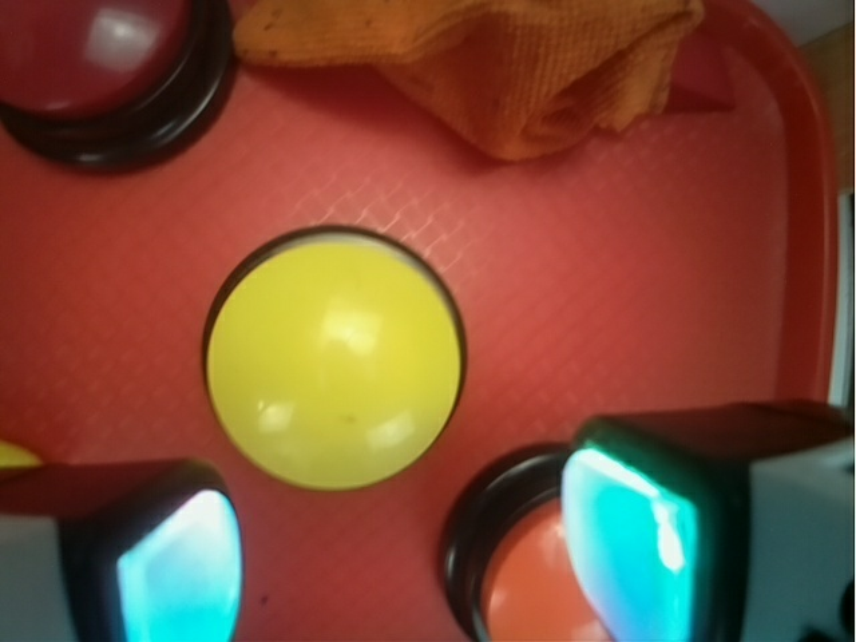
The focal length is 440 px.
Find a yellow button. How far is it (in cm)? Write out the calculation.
Pixel: (335, 351)
Endpoints: (206, 359), (462, 359)
Size in the image = 462 - 206 = 256 px
Real size ≈ 7.3 cm
Distance from the camera = focal length * real size / size in the image = 440 * 7.3 / 256 = 12.5 cm
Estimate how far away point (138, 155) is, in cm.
13.9
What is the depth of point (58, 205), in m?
0.143
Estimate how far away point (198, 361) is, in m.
0.151
